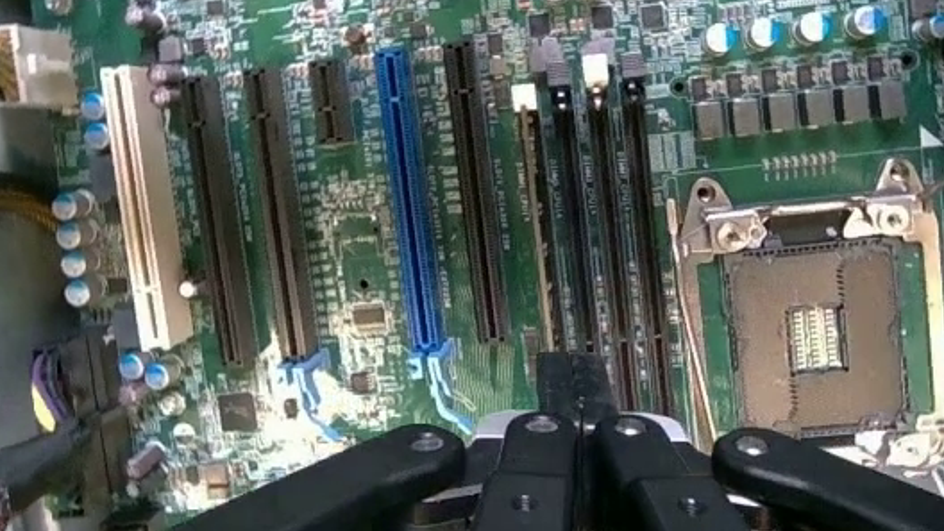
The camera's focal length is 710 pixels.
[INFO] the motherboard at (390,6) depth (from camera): 0.21 metres
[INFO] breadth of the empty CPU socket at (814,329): 0.05 metres
